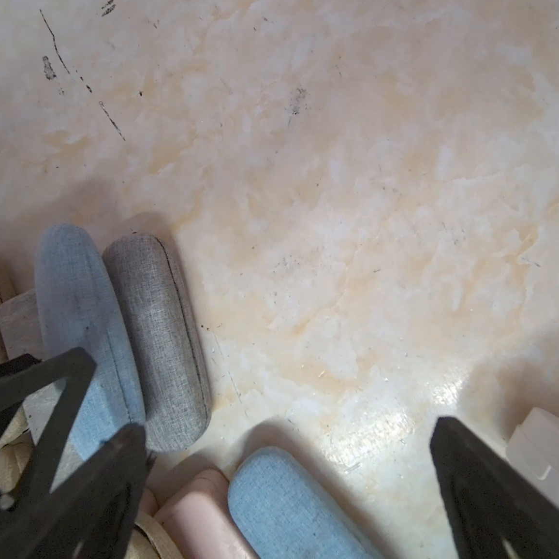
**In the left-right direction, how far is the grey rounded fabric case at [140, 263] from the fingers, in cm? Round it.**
11 cm left.

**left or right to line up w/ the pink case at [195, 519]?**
Left.

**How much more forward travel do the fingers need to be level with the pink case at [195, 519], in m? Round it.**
0.08 m.

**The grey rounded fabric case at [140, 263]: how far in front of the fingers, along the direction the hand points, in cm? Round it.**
16 cm.

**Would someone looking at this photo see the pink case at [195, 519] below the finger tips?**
Yes.

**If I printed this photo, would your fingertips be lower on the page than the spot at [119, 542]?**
No.

